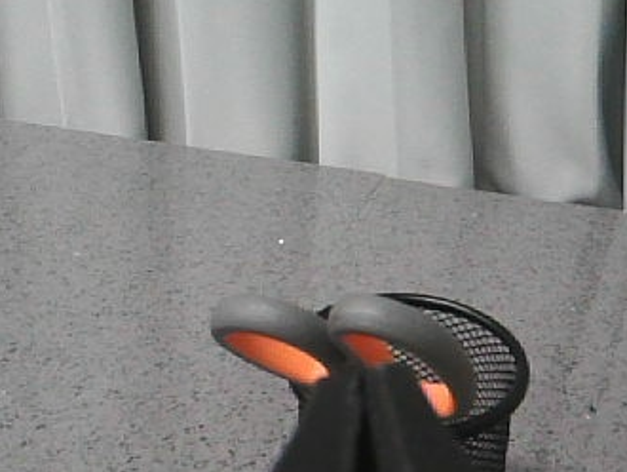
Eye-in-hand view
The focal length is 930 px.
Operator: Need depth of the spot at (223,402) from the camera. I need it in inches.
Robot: 18.8
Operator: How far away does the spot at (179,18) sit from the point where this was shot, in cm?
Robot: 74.3
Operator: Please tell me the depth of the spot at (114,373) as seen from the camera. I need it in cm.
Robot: 50.0
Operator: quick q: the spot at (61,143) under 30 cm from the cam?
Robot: no
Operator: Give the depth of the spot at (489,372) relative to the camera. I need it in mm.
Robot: 357
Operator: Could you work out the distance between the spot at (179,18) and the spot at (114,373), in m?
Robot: 0.346
